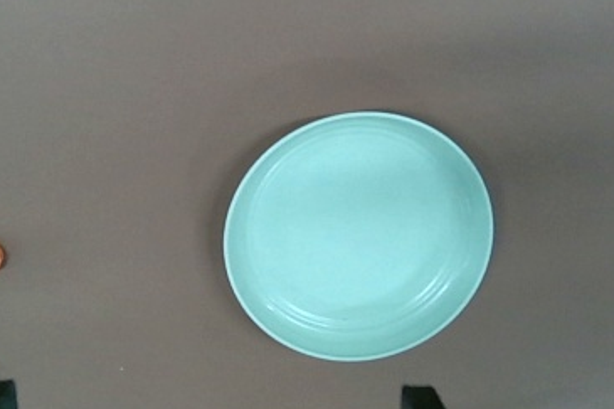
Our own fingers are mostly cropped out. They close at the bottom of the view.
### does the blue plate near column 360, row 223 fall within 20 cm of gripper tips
No.

